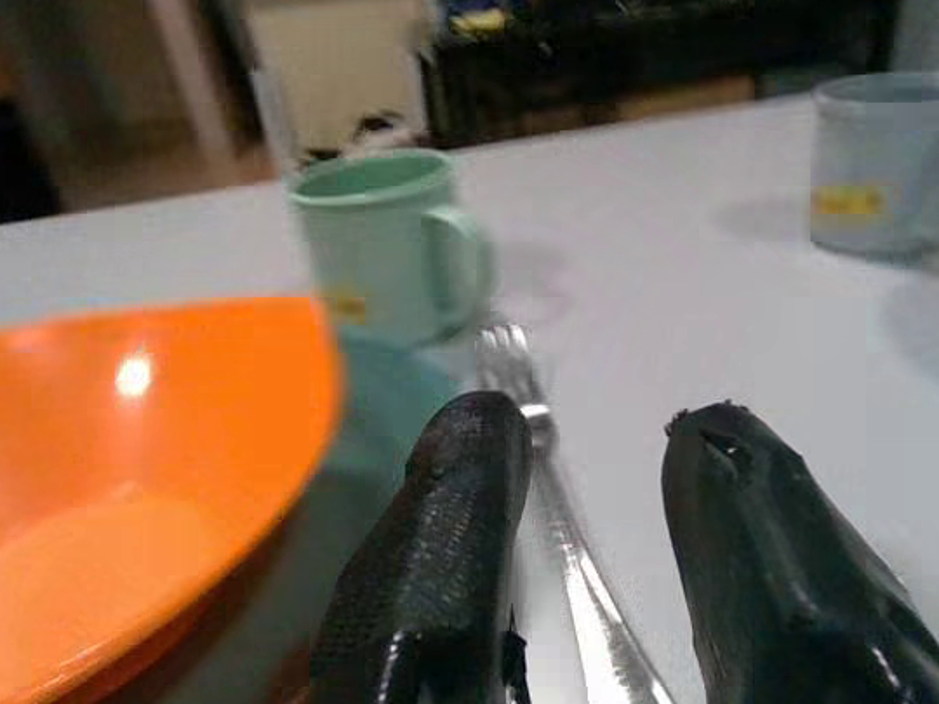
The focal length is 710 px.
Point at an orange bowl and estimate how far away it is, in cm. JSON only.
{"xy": [134, 468], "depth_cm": 23.9}
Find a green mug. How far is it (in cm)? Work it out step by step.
Pixel: (383, 244)
Endpoints: (314, 274), (475, 224)
Span in pixels = √((475 - 314)² + (274 - 224)²) = 169 px
Actual span ≈ 7.8 cm
Depth = focal length × actual span / span in pixels = 710 × 7.8 / 169 = 32.8 cm
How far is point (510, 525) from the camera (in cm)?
7.3
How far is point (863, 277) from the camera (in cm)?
36.0
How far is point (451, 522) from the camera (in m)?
0.067
